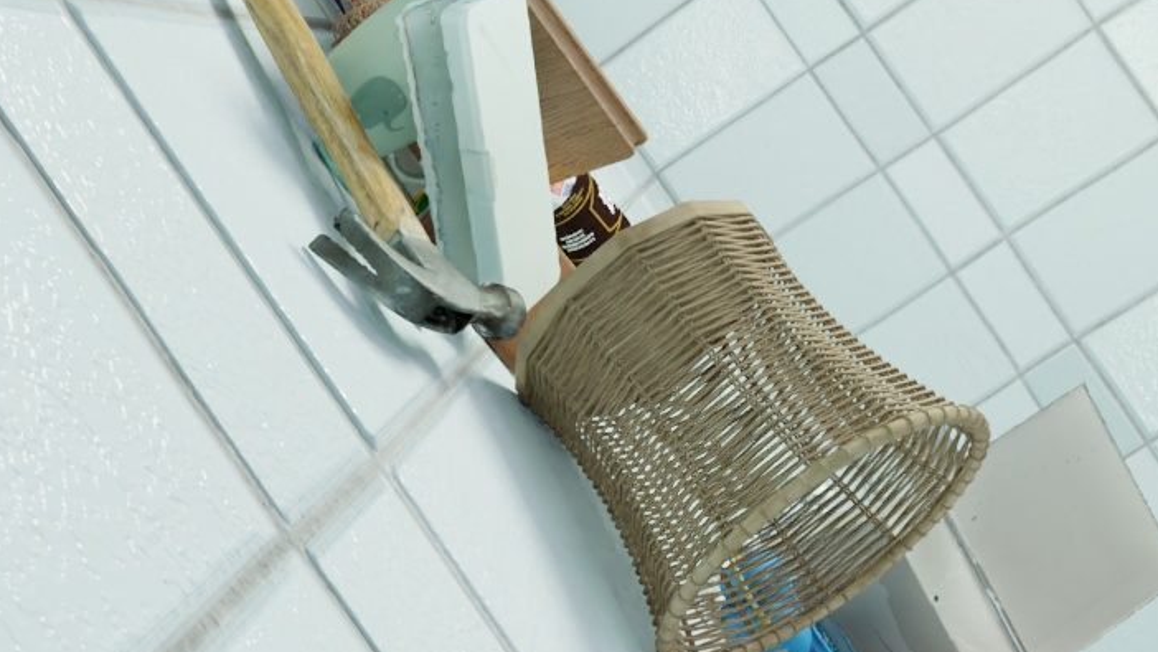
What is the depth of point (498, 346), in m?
0.963
